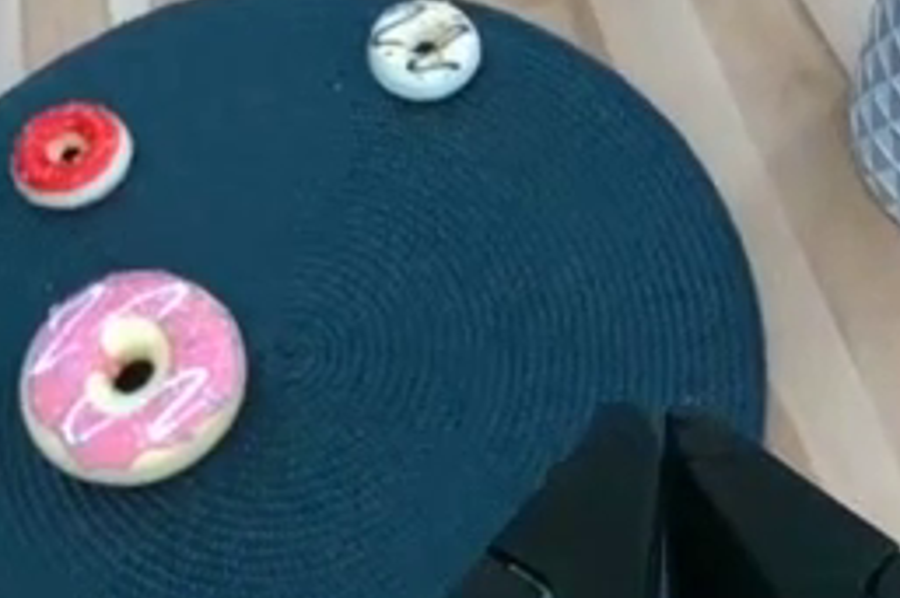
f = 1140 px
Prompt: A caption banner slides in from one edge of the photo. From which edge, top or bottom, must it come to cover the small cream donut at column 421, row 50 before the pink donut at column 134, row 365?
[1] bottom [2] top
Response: [2] top

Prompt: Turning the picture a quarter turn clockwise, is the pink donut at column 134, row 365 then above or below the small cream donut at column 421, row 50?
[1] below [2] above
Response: [2] above

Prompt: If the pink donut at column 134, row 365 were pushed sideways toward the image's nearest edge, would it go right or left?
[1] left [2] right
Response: [1] left

